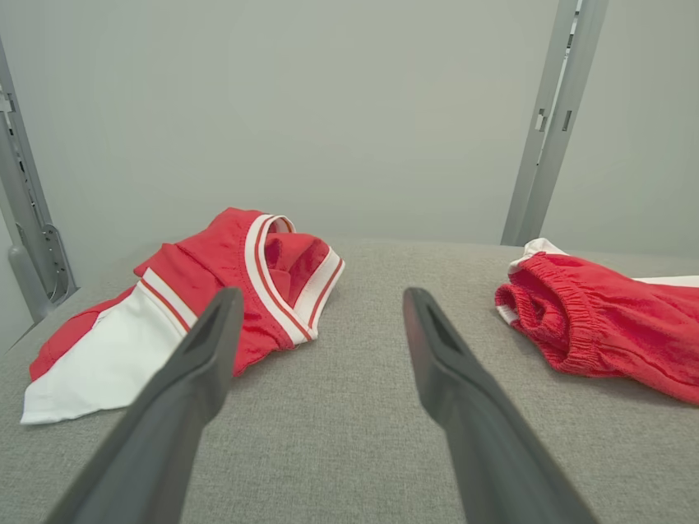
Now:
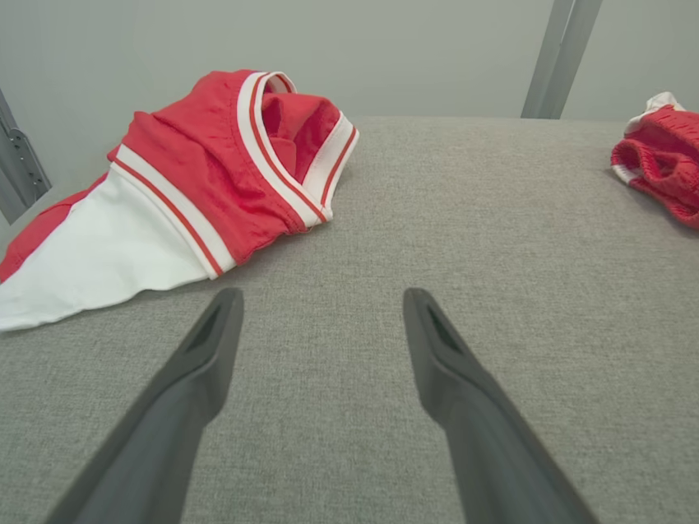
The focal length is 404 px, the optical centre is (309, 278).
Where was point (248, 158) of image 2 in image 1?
[250, 286]
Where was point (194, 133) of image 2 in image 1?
[208, 264]
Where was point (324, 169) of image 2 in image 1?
[312, 295]
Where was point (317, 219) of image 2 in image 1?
[303, 338]
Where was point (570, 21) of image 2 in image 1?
[540, 159]
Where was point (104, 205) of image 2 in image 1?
[128, 317]
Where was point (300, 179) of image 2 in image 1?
[292, 304]
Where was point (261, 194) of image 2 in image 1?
[258, 316]
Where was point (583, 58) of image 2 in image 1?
[555, 189]
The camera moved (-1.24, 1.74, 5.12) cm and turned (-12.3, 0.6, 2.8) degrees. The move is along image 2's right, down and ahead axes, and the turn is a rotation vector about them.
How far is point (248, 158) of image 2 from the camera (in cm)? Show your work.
Match in image 1: (250, 286)
Lens distortion: small
Corrected for the turn = (250, 286) rotated by (12.3, -0.6, -2.8) degrees = (243, 201)
Shift in y = 201 − 158 = 43 px
Pixels from centre = 201 − 278 = -77 px
Depth = (focal length × move down − pixels from centre × move ahead) / shift = (404 × 1.74 − (-77) × 5.12) / 43 = (702.96 − (-394.24)) / 43 = 1097.2 / 43 = 25.5 cm
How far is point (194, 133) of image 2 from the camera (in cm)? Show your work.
Match in image 1: (208, 264)
Lens distortion: small
Corrected for the turn = (208, 264) rotated by (12.3, -0.6, -2.8) degrees = (198, 180)
Shift in y = 180 − 133 = 47 px
Pixels from centre = 180 − 278 = -98 px
Depth = (focal length × move down − pixels from centre × move ahead) / shift = (404 × 1.74 − (-98) × 5.12) / 47 = (702.96 − (-501.76)) / 47 = 1204.72 / 47 = 25.6 cm
